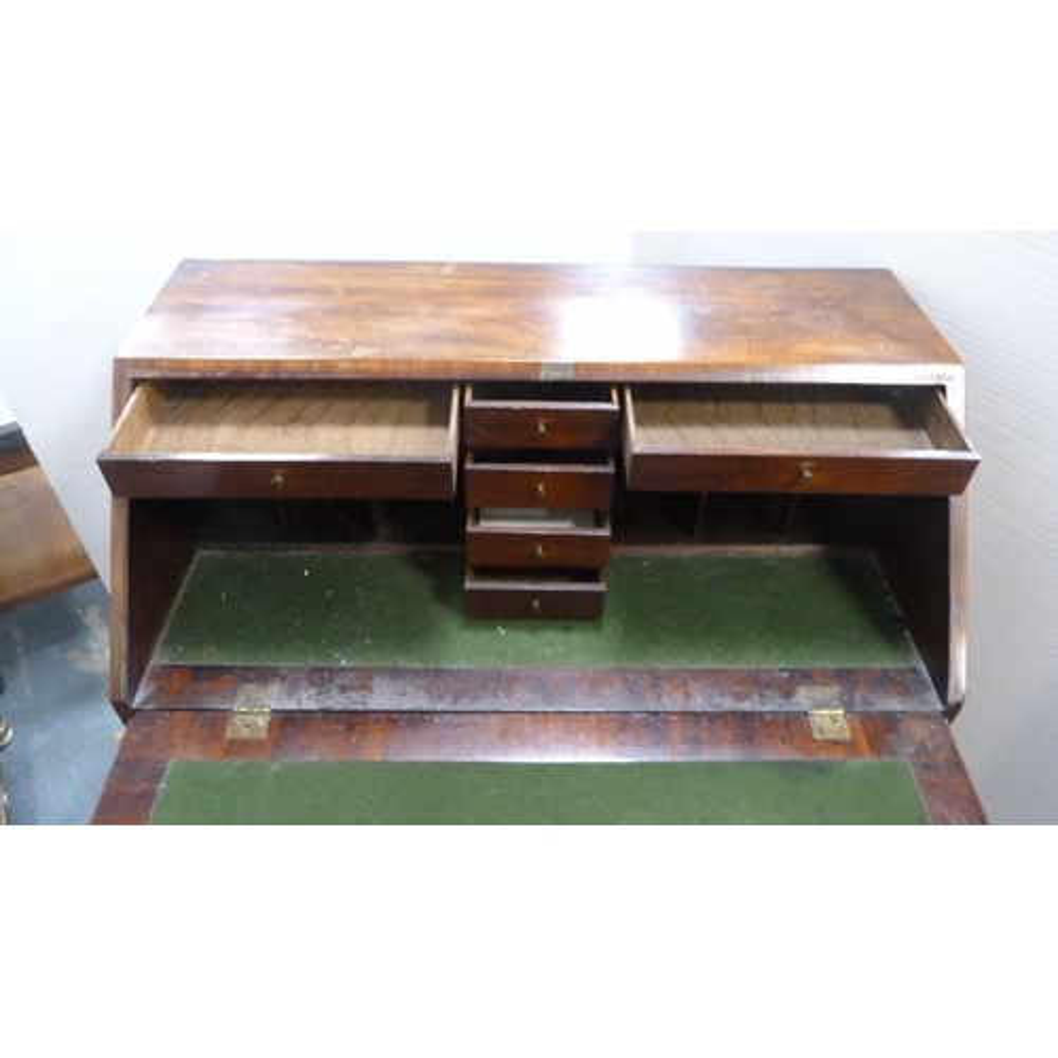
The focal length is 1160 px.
the central bank of small drawers span	0.3 m
longest side of the mahogany bureau	1.0 m
